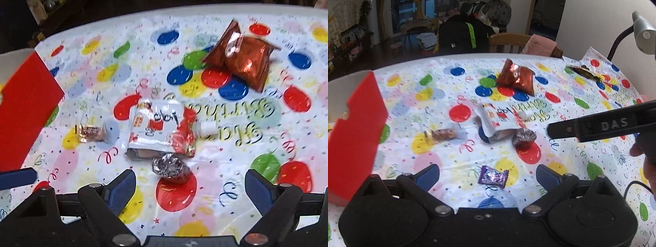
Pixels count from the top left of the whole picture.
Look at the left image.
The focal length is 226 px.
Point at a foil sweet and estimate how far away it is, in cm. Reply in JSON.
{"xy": [170, 168], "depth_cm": 21.7}
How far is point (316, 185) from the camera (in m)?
0.200
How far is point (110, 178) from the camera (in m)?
0.250
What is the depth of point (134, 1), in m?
2.485
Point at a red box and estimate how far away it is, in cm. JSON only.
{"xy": [9, 117], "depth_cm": 26.1}
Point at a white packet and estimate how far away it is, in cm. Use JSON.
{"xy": [162, 129], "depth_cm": 25.0}
